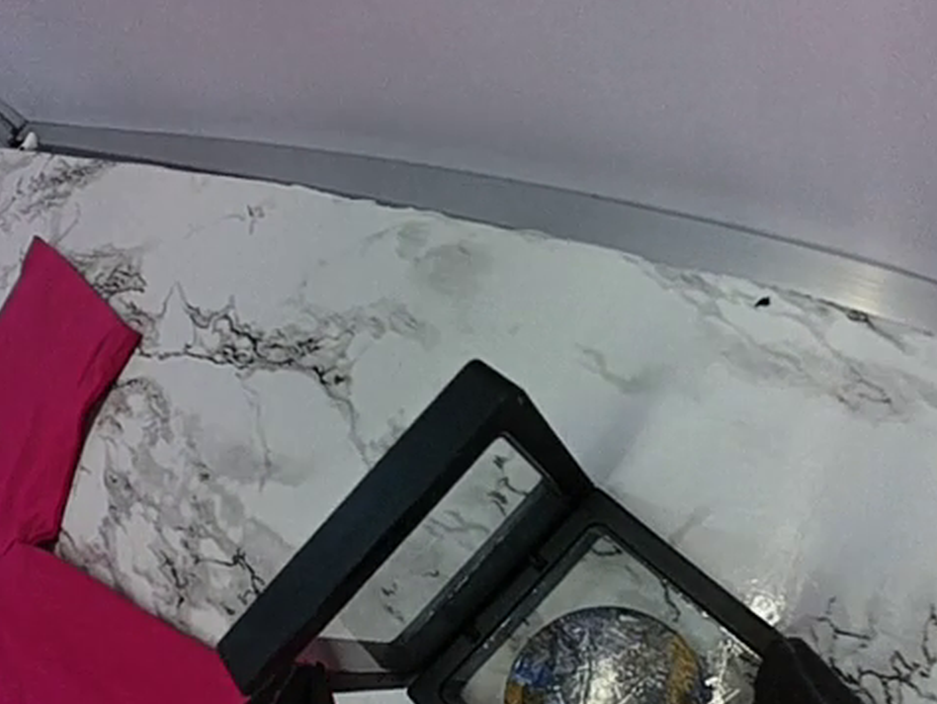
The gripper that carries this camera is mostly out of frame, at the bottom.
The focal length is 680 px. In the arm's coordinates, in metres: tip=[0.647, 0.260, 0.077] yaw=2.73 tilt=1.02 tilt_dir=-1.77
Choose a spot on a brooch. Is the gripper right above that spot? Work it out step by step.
Brooch: pixel (609, 699)
Where the gripper would land: (599, 701)
Error right in the picture ≈ 0.003 m
Error up in the picture ≈ 0.000 m
Picture right, in the arm's axes = (cos(yaw), sin(yaw)) = (cos(2.73), sin(2.73)) = (-0.916, 0.400)
Picture up, in the arm's axes = (-sin(yaw), cos(yaw)) = (-0.400, -0.916)
Move = error right × picture right + error up × picture up = 0.003 × (-0.916, 0.400) + 0.000 × (-0.400, -0.916) = (-0.003, 0.001) m
New position = tip + move = (0.647, 0.260) + (-0.003, 0.001) = (0.644, 0.261) m
Distance to move = √((-0.003)² + 0.001²) = 0.003 m
Lined up (within 0.02 m)? 0.003 < 0.02, so yes
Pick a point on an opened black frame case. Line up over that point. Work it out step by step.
Opened black frame case: pixel (477, 556)
Where the gripper would land: (599, 701)
Error right in the picture ≈ -0.029 m
Error up in the picture ≈ 0.037 m
Picture right, in the arm's axes = (cos(yaw), sin(yaw)) = (cos(2.73), sin(2.73)) = (-0.916, 0.400)
Picture up, in the arm's axes = (-sin(yaw), cos(yaw)) = (-0.400, -0.916)
Move = error right × picture right + error up × picture up = -0.029 × (-0.916, 0.400) + 0.037 × (-0.400, -0.916) = (0.012, -0.045) m
New position = tip + move = (0.647, 0.260) + (0.012, -0.045) = (0.659, 0.215) m
Distance to move = √(0.012² + (-0.045)²) = 0.047 m
Lined up before the move (within 0.02 m)? 0.047 ≥ 0.02, so no
